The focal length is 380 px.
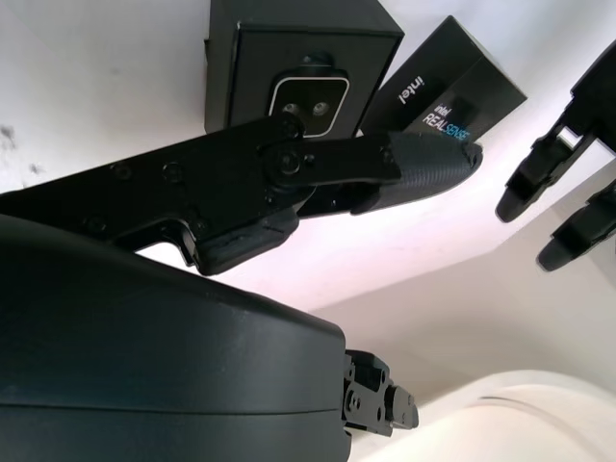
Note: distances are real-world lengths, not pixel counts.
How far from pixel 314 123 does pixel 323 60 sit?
38 millimetres

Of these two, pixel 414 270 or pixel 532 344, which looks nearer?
pixel 414 270

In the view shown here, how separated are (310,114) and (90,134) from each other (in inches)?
4.87

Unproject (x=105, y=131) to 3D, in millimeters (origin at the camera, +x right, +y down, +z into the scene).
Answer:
(-119, -57, 211)

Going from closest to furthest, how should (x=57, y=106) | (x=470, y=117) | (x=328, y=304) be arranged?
(x=57, y=106) < (x=470, y=117) < (x=328, y=304)

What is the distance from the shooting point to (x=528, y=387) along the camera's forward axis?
82.4 cm

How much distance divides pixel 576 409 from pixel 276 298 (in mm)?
742

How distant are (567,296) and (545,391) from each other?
0.366m

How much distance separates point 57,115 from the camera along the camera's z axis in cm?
19.3

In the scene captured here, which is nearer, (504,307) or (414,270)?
(414,270)

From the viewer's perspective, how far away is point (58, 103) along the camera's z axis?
0.614 ft

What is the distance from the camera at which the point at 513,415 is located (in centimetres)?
92.0

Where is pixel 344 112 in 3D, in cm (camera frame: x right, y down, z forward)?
(1.5, -6.6, 20.7)

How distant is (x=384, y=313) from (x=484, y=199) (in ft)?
1.723

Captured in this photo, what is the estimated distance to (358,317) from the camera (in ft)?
3.315

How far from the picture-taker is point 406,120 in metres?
0.248

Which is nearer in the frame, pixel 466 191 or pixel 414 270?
pixel 466 191

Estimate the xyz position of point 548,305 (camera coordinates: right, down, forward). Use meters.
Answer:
(0.654, 0.207, 1.057)

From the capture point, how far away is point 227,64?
16.2 cm

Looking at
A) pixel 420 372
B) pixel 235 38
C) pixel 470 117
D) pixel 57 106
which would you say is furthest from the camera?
pixel 420 372

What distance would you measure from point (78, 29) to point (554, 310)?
1.220 metres

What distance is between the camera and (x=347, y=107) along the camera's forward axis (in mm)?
206

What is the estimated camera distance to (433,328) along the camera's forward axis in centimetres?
100.4
